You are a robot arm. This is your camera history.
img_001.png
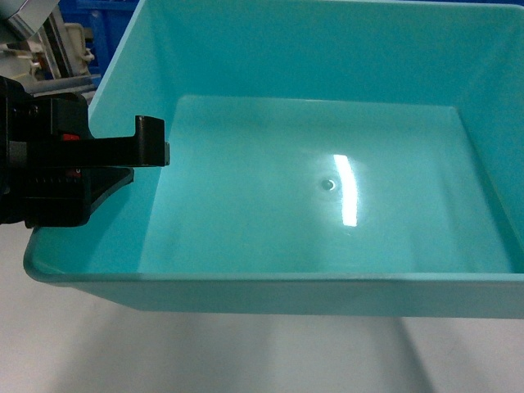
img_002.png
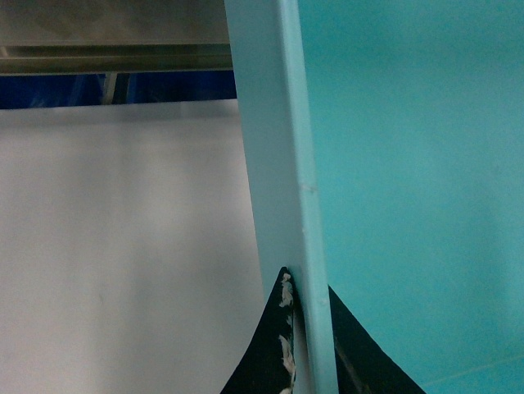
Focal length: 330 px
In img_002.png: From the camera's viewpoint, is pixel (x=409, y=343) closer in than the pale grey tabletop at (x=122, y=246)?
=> Yes.
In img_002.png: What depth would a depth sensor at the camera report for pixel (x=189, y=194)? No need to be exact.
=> Approximately 15 in.
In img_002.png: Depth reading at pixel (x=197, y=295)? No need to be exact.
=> Approximately 13 in.
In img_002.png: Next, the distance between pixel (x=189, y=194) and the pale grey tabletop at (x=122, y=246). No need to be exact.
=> Approximately 4 in.
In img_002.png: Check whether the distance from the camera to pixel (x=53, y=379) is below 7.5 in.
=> No.
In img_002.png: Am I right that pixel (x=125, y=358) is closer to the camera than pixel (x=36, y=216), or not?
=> Yes.
